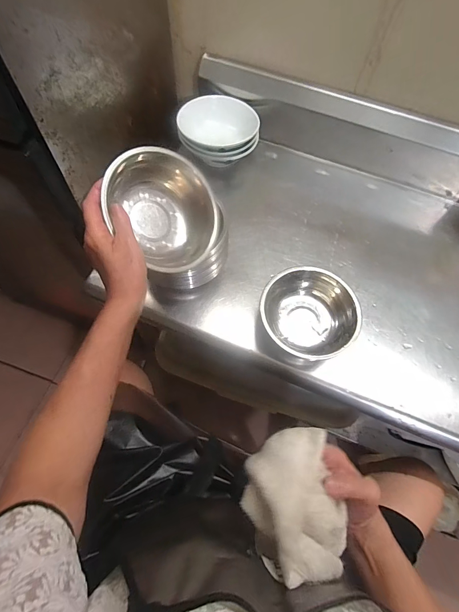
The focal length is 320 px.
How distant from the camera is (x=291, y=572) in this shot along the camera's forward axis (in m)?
0.268

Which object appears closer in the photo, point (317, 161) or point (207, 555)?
point (207, 555)

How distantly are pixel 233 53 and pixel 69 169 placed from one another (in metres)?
0.398

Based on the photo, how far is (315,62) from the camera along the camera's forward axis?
0.598 meters

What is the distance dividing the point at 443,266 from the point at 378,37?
409 millimetres

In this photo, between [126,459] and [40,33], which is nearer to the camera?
[40,33]

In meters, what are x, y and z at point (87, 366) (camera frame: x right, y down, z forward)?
(-0.142, 0.060, 0.323)

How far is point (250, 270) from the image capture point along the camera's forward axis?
57.9 centimetres

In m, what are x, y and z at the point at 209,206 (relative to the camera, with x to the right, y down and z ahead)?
(-0.026, -0.132, 0.432)

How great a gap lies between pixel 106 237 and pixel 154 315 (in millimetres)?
223

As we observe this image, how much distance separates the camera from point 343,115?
645mm

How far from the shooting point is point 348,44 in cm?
55.9

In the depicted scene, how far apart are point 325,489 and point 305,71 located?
694 millimetres

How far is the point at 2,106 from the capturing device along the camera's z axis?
1.202 feet

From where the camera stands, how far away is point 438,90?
0.577 m

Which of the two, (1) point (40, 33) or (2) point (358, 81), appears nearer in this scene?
(1) point (40, 33)

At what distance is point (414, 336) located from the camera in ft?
1.775

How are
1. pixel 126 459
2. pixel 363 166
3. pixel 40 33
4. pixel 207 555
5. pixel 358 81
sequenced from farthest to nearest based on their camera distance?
1. pixel 363 166
2. pixel 358 81
3. pixel 126 459
4. pixel 40 33
5. pixel 207 555

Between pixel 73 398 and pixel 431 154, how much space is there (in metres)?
0.740

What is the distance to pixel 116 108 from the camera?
563mm

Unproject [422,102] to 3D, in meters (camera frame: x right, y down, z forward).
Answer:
(0.354, -0.373, 0.595)

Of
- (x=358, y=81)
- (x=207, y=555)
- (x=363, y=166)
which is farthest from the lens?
(x=363, y=166)

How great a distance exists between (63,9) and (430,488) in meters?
0.885
